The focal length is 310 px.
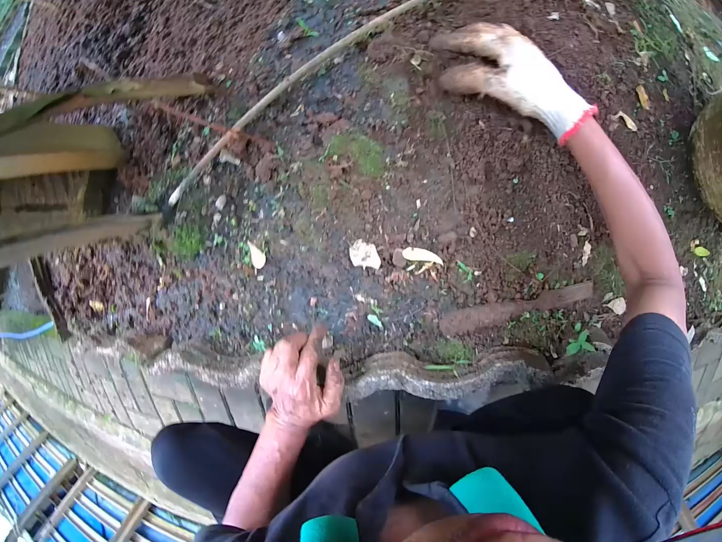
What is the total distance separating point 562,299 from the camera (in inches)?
14.11

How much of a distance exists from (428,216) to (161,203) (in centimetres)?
34.6

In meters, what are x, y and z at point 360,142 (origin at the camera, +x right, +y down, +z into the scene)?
(-0.002, -0.150, 0.339)

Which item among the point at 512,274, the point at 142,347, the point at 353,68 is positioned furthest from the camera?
the point at 142,347

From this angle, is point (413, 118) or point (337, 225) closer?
point (413, 118)

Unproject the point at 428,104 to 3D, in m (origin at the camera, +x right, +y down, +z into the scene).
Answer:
(0.077, -0.195, 0.317)

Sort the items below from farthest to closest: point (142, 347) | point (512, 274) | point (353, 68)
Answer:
point (142, 347), point (512, 274), point (353, 68)

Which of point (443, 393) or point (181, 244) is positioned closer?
point (443, 393)

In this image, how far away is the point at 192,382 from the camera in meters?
0.69

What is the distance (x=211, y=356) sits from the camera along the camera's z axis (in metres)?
0.40

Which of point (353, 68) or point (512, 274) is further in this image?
point (512, 274)

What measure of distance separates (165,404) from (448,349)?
864 millimetres

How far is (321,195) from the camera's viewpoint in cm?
36.3

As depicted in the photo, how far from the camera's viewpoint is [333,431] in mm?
647

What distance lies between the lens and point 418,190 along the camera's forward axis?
353 mm

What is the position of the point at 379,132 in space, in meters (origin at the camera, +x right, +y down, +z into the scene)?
(0.021, -0.163, 0.336)

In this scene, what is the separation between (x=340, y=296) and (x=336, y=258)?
55mm

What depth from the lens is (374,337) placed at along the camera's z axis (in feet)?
1.34

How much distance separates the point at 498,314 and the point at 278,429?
0.31 m

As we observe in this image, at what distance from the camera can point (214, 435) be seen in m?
0.37

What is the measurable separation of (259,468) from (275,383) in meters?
0.12

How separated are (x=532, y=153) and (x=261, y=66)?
362mm

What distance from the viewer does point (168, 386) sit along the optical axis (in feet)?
2.35
